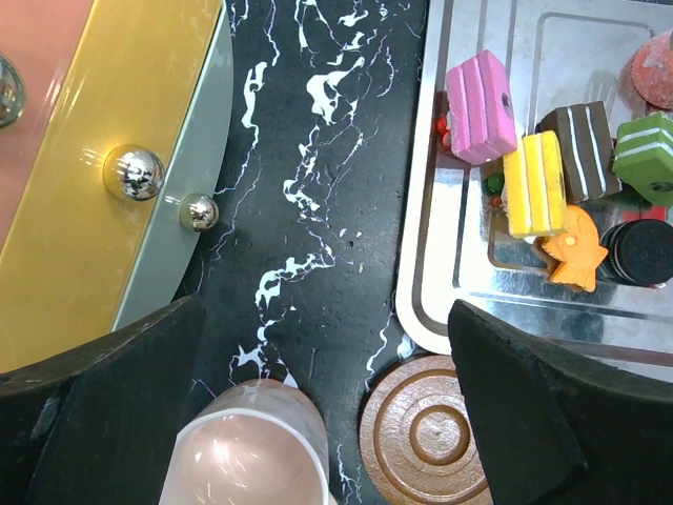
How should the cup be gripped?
Gently, by its rim or sides
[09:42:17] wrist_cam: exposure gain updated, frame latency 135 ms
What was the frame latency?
135 ms
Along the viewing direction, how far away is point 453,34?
It's roughly 30.7 cm from the lens.
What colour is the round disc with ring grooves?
The grooved disc is brown.
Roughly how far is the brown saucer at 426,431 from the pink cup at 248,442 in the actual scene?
My estimate is 12.1 cm.
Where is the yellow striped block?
The yellow striped block is on the metal tray.
